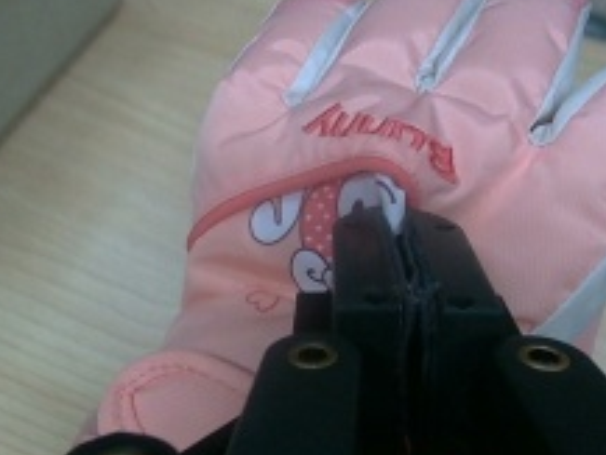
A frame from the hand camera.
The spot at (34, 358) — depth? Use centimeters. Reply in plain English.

Relative to the camera, the spot at (34, 358) sits at a depth of 23.5 centimeters.

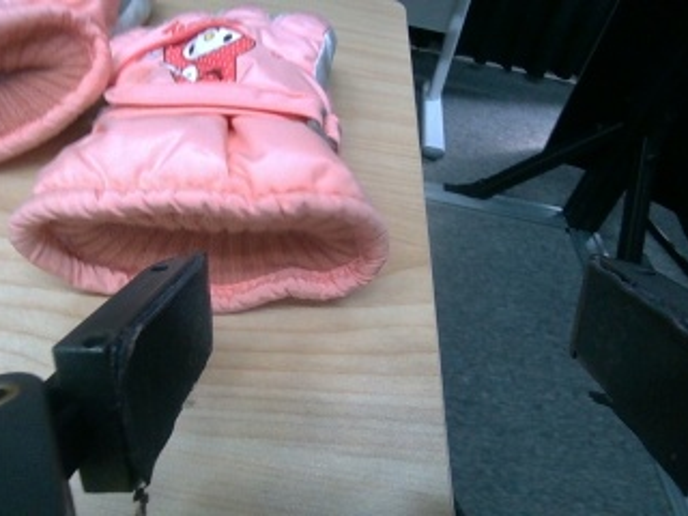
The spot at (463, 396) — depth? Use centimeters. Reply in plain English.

Relative to the camera, the spot at (463, 396) sits at a depth of 83.9 centimeters.

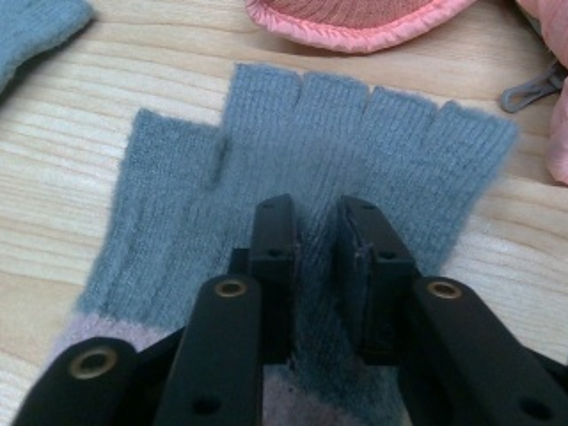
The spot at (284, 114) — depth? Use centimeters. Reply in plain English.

Relative to the camera, the spot at (284, 114) sits at a depth of 11.7 centimeters.

